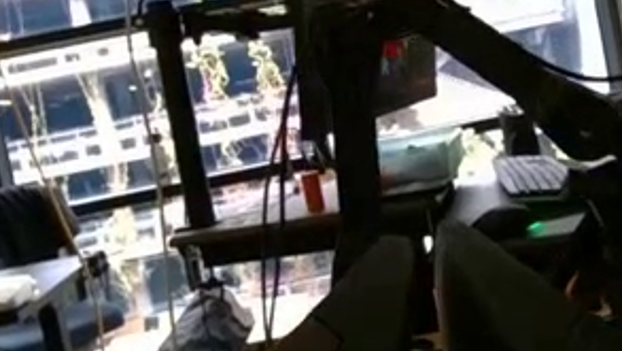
**Question:** Pixel <376, 330> to pixel <62, 209>, how far (meters)? Digits only.
**Answer:** 3.28

**Question:** Please determine how far apart pixel <610, 20> and pixel <476, 307> are. Answer in meters. Digits only.
**Answer:** 3.68

**Question:** which one is more distant pixel <476, 307> or pixel <550, 181>
**Answer:** pixel <550, 181>

